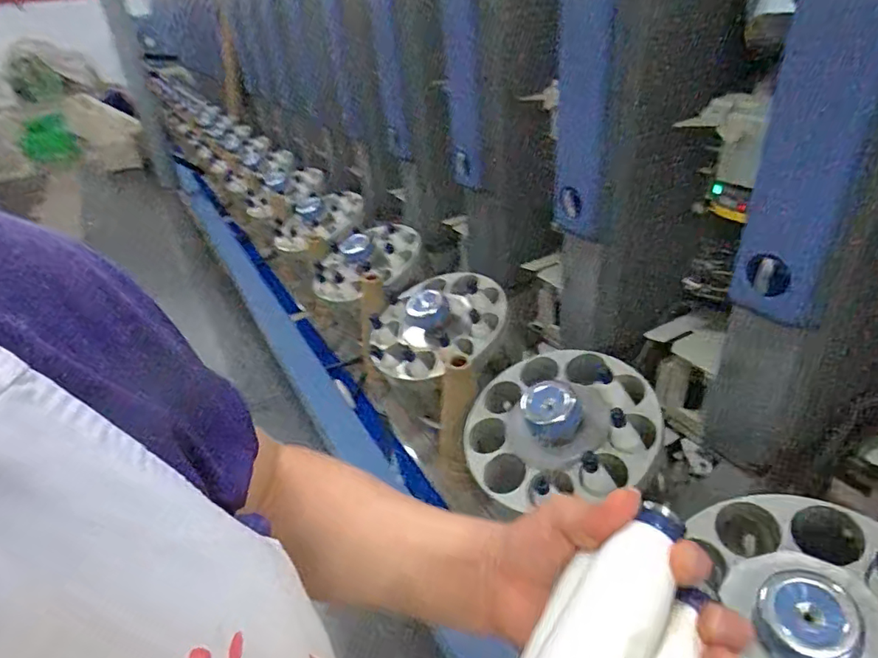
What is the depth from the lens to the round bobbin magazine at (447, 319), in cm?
94.4
